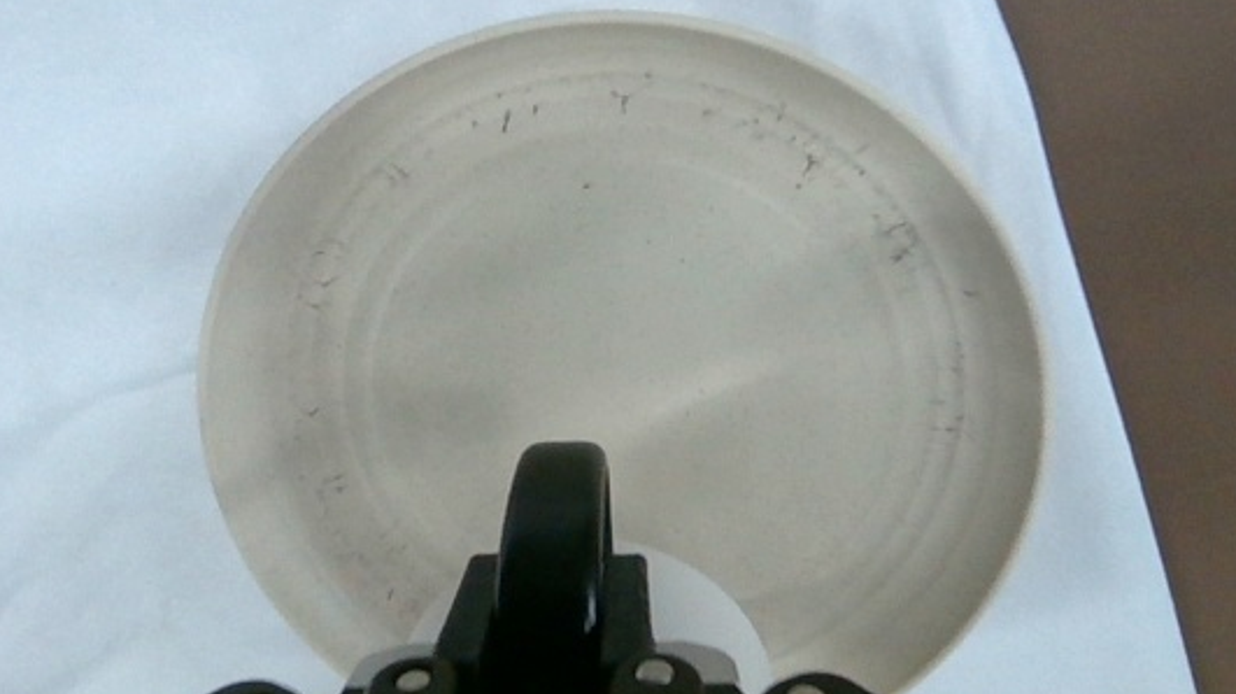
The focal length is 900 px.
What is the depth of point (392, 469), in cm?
27.6
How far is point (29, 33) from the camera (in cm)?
25.0
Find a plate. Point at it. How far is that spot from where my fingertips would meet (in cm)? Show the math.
Where the fingertips would meet: pixel (556, 604), depth ~ 16.4 cm
Plate: pixel (659, 238), depth ~ 24.8 cm
Forward = object depth - fingertip depth = 24.8 - 16.4 = 8.4 cm
Right of the fingertips ~ 2.3 cm
Down from the fingertips ~ -7.0 cm
Straight-line distance = sqrt(forward**2 + right**2 + down**2) = sqrt(8.4**2 + 2.3**2 + (-7.0)**2) = 11.2 cm
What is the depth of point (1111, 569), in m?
0.273
